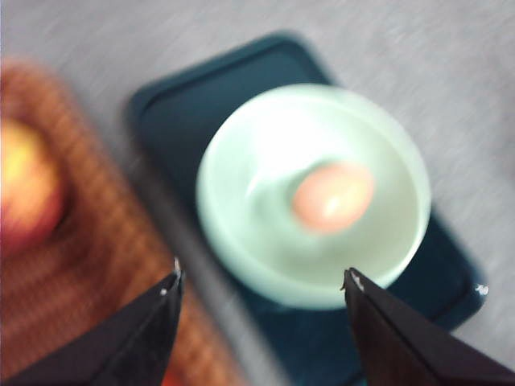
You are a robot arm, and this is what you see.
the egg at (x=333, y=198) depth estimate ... 26 centimetres
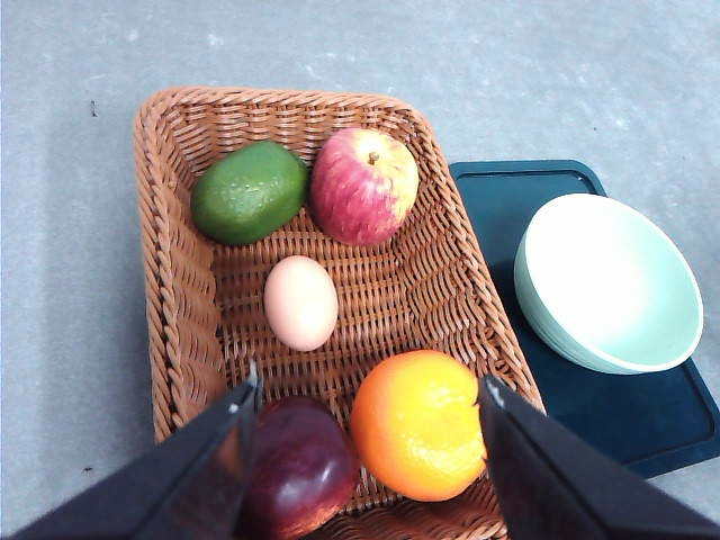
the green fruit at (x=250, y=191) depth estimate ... 31 centimetres
